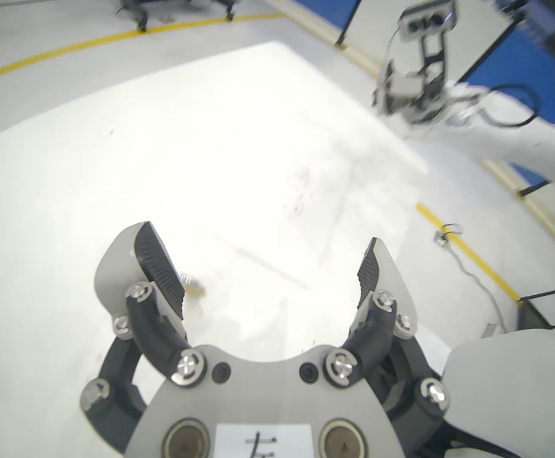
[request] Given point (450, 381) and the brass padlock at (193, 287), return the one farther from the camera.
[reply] Point (450, 381).
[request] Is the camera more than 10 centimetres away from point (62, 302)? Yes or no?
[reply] Yes.
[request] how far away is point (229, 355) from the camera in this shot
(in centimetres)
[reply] Roughly 6.3 centimetres.
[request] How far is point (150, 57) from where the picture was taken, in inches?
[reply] Roughly 54.6 inches.
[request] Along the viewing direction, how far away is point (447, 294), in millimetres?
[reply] Roughly 1347 millimetres.
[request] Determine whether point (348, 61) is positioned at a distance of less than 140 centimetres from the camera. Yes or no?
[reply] No.
